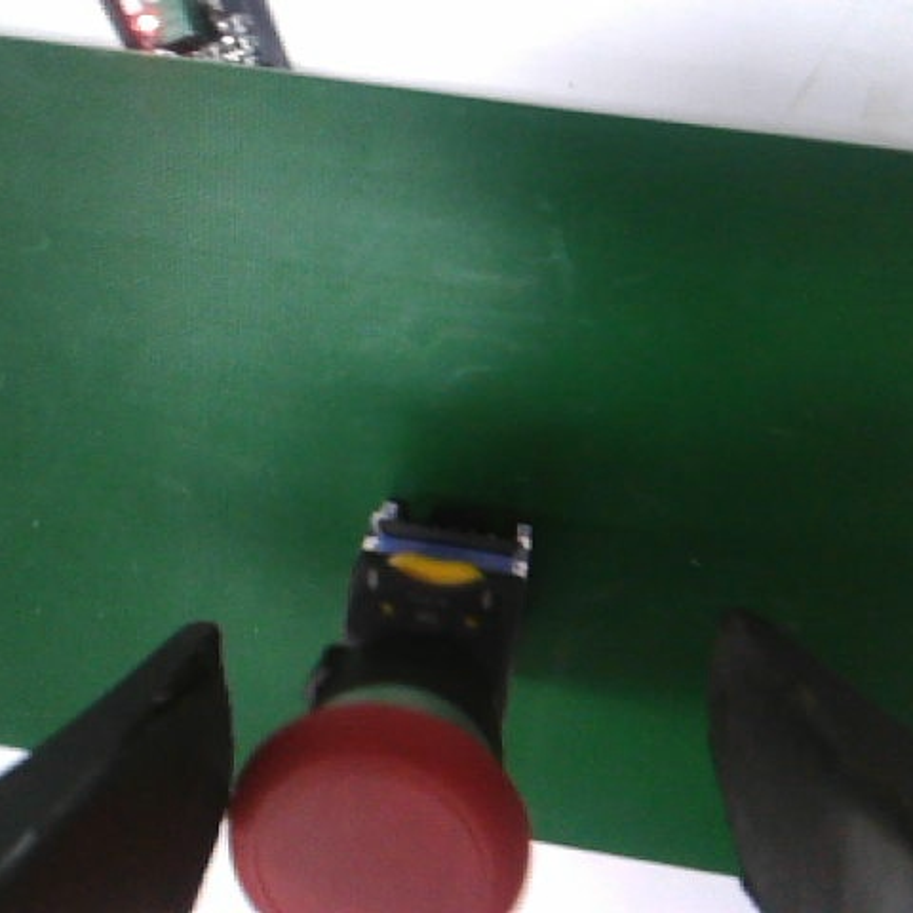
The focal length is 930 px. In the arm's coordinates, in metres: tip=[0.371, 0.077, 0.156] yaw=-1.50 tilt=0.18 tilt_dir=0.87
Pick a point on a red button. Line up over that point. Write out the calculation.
Red button: at (371, 809)
Spot straight below the gripper: (514, 587)
Error right in the picture ≈ -0.012 m
Error up in the picture ≈ -0.009 m
Picture right, in the arm's axes = (cos(yaw), sin(yaw)) = (cos(-1.50), sin(-1.50)) = (0.071, -0.997)
Picture up, in the arm's axes = (-sin(yaw), cos(yaw)) = (0.997, 0.071)
Move = error right × picture right + error up × picture up = -0.012 × (0.071, -0.997) + (-0.009) × (0.997, 0.071) = (-0.010, 0.011) m
New position = tip + move = (0.371, 0.077) + (-0.010, 0.011) = (0.361, 0.088) m
Length of the move = √((-0.010)² + 0.011²) = 0.015 m
Lined up to begin with (within 0.02 m)? 0.015 < 0.02, so yes
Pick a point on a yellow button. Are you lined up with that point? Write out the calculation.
Yellow button: at (440, 571)
Spot straight below the gripper: (514, 587)
Error right in the picture ≈ -0.011 m
Error up in the picture ≈ 0.003 m
Picture right, in the arm's axes = (cos(yaw), sin(yaw)) = (cos(-1.50), sin(-1.50)) = (0.071, -0.997)
Picture up, in the arm's axes = (-sin(yaw), cos(yaw)) = (0.997, 0.071)
Move = error right × picture right + error up × picture up = -0.011 × (0.071, -0.997) + 0.003 × (0.997, 0.071) = (0.002, 0.011) m
New position = tip + move = (0.371, 0.077) + (0.002, 0.011) = (0.373, 0.088) m
Length of the move = √(0.002² + 0.011²) = 0.011 m
Lined up (within 0.02 m)? 0.011 < 0.02, so yes
